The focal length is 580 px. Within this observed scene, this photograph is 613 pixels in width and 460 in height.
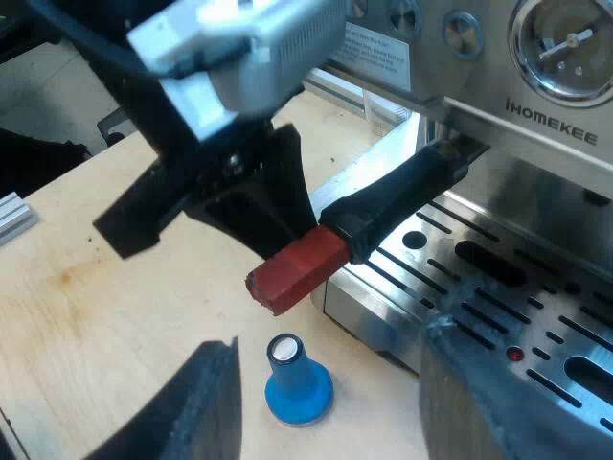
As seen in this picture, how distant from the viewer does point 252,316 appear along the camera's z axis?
1.631 ft

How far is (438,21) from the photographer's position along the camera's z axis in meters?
0.246

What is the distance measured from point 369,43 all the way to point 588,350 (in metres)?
0.239

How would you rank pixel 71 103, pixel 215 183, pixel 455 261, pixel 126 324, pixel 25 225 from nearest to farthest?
pixel 215 183
pixel 455 261
pixel 126 324
pixel 25 225
pixel 71 103

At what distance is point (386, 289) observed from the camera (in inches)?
16.80

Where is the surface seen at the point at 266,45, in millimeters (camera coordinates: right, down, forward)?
(-16, -65, 196)

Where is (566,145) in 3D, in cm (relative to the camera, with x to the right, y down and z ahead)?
(10.1, -3.8, 23.8)

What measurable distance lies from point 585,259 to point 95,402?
383 mm

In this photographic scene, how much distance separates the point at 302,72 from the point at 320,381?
26.9cm

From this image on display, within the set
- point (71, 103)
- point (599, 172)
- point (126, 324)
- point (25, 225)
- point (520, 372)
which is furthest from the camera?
point (71, 103)

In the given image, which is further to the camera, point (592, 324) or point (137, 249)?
point (592, 324)

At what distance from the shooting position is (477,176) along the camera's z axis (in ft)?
1.457

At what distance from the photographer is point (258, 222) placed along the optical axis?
296mm

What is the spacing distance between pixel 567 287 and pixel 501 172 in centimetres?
9.2

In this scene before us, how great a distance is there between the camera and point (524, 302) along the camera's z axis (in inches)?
15.91

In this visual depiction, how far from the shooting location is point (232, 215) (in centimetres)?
28.9

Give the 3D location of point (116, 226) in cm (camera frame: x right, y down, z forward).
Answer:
(-7.8, -0.5, 22.9)

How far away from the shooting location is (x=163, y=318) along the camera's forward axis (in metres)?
0.508

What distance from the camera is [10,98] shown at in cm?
225.0

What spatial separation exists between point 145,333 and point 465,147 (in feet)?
1.045

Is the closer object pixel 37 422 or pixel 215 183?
pixel 215 183

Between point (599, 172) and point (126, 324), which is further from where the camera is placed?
point (126, 324)

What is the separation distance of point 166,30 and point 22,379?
38.7cm
